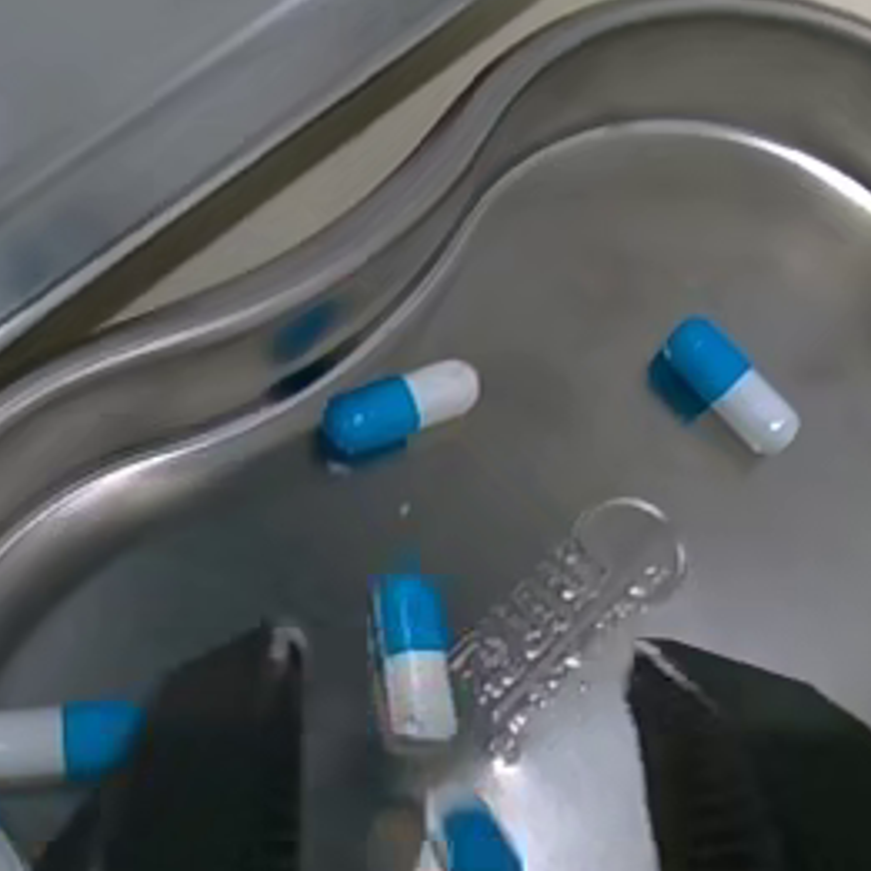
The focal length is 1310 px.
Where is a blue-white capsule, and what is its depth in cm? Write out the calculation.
Pixel: (705, 355)
Opposite edges: (674, 329), (788, 442)
Span in pixels = √((788 - 674)² + (442 - 329)²) = 161 px
Actual span ≈ 2.2 cm
Distance = focal length · actual span / span in pixels = 1310 · 2.2 / 161 = 17.9 cm
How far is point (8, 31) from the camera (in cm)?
17.9
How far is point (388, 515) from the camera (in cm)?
17.1
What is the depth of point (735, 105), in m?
0.187
